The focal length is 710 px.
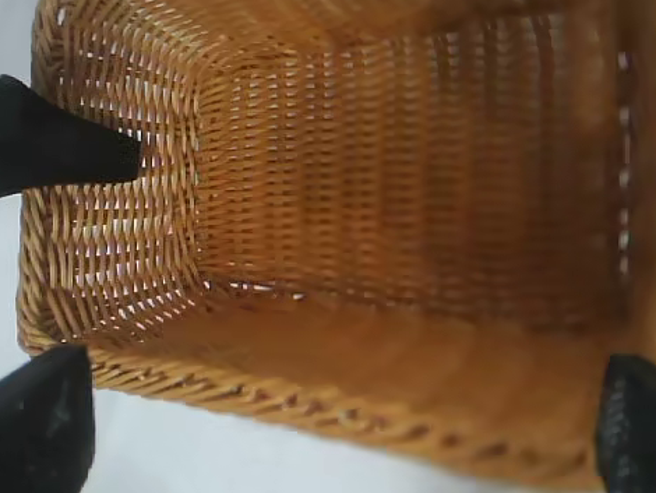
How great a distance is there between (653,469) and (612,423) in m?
0.013

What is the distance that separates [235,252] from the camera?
389 millimetres

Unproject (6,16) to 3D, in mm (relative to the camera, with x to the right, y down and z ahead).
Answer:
(-282, -202, 621)

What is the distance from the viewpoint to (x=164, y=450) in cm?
46.8

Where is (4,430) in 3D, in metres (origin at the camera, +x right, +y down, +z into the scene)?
(-0.041, 0.023, 0.092)

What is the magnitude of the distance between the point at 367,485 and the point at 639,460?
275 mm

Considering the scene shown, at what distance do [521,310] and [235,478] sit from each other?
219 mm

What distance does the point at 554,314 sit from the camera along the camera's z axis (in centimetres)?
28.5

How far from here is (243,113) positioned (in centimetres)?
38.2

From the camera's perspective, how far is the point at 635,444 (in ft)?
0.350

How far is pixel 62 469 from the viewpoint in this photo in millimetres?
109

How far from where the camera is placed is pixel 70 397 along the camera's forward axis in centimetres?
11.1

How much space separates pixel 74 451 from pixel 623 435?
0.086m

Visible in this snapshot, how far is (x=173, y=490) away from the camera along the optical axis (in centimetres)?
46.1

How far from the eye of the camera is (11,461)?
0.095 metres

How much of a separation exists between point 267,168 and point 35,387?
28.7 cm

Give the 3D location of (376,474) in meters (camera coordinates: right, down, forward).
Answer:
(0.024, 0.115, 0.361)

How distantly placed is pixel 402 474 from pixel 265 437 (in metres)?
0.094
